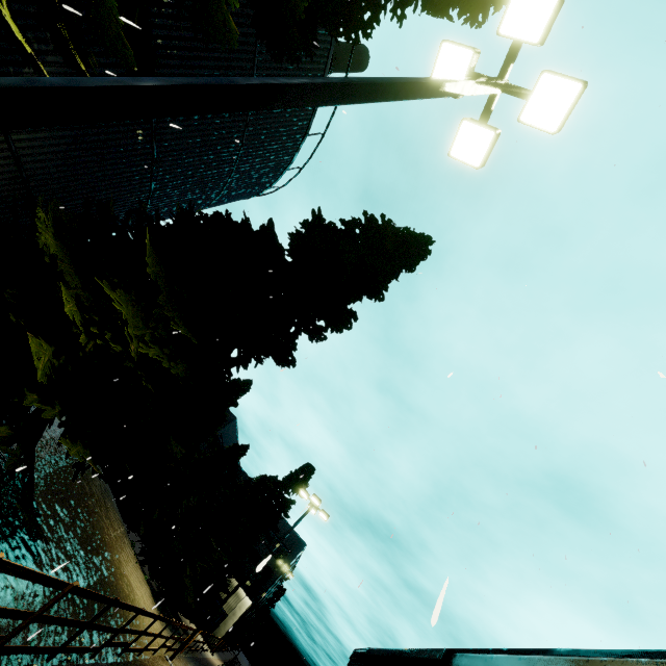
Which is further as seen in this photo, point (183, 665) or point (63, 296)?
point (183, 665)

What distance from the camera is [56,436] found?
1491 cm

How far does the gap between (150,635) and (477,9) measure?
2185 cm

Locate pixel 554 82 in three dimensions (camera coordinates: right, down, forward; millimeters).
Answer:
(3315, -3752, 4992)

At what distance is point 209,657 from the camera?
101 ft

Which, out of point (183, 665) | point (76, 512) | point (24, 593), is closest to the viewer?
point (24, 593)

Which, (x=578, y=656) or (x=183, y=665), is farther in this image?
(x=183, y=665)

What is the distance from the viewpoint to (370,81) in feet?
10.8

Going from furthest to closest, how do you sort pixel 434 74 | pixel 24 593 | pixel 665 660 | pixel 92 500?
pixel 92 500 → pixel 24 593 → pixel 434 74 → pixel 665 660

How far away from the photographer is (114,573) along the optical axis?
13516 mm

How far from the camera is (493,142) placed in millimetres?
5906

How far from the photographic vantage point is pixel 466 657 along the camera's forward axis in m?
4.61

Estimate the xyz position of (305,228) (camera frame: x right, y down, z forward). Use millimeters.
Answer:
(-1000, -3791, 12070)

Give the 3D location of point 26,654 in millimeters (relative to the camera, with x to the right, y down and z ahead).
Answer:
(-5723, 5995, 6219)

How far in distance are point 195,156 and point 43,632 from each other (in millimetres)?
12537

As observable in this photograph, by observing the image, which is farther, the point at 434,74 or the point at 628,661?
the point at 434,74

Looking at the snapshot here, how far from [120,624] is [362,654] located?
28.8ft

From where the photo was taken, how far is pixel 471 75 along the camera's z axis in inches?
223

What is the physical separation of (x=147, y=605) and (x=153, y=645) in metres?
2.39

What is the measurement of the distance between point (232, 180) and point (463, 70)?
990 centimetres

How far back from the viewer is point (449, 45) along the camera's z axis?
5.65 m

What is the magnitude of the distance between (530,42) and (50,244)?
944 cm

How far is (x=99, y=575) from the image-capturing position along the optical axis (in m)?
11.4
